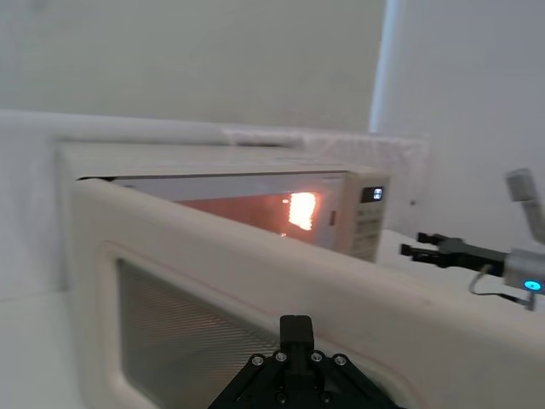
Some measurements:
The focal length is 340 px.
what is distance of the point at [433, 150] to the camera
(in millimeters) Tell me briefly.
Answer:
In this image, the depth of the point at [433, 150] is roughly 1066 millimeters.
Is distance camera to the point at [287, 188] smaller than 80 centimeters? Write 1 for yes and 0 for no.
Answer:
1
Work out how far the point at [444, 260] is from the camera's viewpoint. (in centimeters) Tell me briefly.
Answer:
The distance between the lens and the point at [444, 260] is 51.6 centimeters.
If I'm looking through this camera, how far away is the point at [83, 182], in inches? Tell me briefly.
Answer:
The range from the camera to the point at [83, 182] is 11.2 inches.
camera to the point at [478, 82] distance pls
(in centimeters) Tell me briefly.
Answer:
Looking through the camera, the point at [478, 82] is about 95.3 centimeters away.
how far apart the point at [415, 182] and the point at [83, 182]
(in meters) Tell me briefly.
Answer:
A string stretched from the point at [415, 182] to the point at [83, 182] would measure 1.004 meters.
